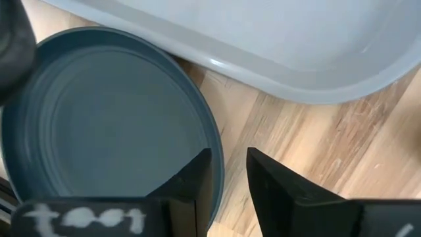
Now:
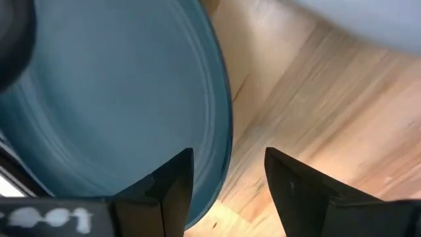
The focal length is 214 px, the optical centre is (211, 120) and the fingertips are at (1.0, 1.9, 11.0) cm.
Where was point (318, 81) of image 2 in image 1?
[266, 123]
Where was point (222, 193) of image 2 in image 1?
[217, 215]
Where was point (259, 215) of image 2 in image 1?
[249, 226]
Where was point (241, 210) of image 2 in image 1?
[234, 225]
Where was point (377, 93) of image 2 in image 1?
[298, 126]
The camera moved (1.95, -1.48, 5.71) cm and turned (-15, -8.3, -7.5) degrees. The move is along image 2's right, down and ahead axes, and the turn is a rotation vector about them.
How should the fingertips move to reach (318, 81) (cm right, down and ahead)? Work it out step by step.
Same point in image 1: (266, 123)
Lens distortion: small
With the camera's turn undone = (266, 123) rotated by (15, 8.3, 7.5) degrees = (306, 75)
Parallax in x = 306 - 318 = -12 px
Pixels from centre = 306 - 211 = 95 px
Depth = (focal length · move right - pixels from centre · move ahead) / parallax = (214 · 1.95 - 95 · 5.71) / (-12) = (417.3 - 542.45) / (-12) = -125.15 / (-12) = 10.4 cm
Right of the camera = (x - centre x) · depth / focal length = (318 - 211) · 10.4 / 214 = 5.2 cm
Down from the camera = (y - centre y) · depth / focal length = (81 - 120) · 10.4 / 214 = -1.9 cm
Offset = (right, down, depth) - fingertips = (5.2, -1.9, 10.4) - (1.0, 1.9, 11.0) = (4.2, -3.8, -0.6) cm
Between the fingers? no
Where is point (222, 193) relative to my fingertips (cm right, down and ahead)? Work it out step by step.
Same point in image 1: (217, 215)
Lens distortion: small
With the camera's turn undone = (217, 215) rotated by (15, 8.3, 7.5) degrees = (239, 156)
Parallax in y = 156 - 193 = -37 px
Pixels from centre = 156 - 120 = 36 px
Depth = (focal length · move down - pixels from centre · move ahead) / parallax = (214 · (-1.48) - 36 · 5.71) / (-37) = (-316.72 - 205.56) / (-37) = -522.28 / (-37) = 14.1 cm
Right of the camera = (x - centre x) · depth / focal length = (222 - 211) · 14.1 / 214 = 0.7 cm
Down from the camera = (y - centre y) · depth / focal length = (193 - 120) · 14.1 / 214 = 4.8 cm
Offset = (right, down, depth) - fingertips = (0.7, 4.8, 14.1) - (1.0, 1.9, 11.0) = (-0.3, 2.9, 3.1) cm
Between the fingers? no
